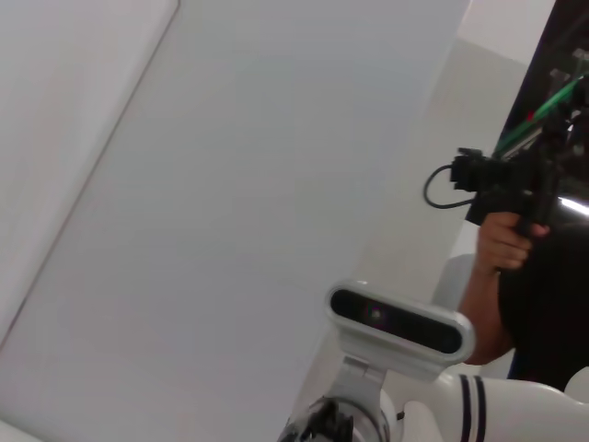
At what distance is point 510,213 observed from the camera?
0.699 metres

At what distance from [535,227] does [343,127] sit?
26.4 centimetres

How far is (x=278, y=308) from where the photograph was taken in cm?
68.8

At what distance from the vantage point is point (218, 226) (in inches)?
26.76

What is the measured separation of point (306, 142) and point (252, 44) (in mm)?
131

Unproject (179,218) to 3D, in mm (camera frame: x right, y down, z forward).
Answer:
(-132, -6, 676)

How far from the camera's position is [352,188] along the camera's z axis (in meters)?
0.691

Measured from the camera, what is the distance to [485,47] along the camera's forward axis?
4.867 feet

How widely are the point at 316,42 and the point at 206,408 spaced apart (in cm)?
45.9

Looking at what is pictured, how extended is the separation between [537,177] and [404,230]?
0.737 m

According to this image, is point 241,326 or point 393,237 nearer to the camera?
point 241,326

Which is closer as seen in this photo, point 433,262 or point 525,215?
point 525,215

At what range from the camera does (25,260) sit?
0.645 meters

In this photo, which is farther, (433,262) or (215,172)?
(433,262)

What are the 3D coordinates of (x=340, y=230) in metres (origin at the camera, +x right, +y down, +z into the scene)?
(0.065, 0.009, 0.692)

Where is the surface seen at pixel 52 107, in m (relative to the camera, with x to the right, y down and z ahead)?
(-0.233, -0.115, 0.561)

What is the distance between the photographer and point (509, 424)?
460 millimetres

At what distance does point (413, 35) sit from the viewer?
0.686 m

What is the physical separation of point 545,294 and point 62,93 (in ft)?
2.240

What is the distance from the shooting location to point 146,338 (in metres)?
0.679

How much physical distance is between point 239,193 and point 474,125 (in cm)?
93.2
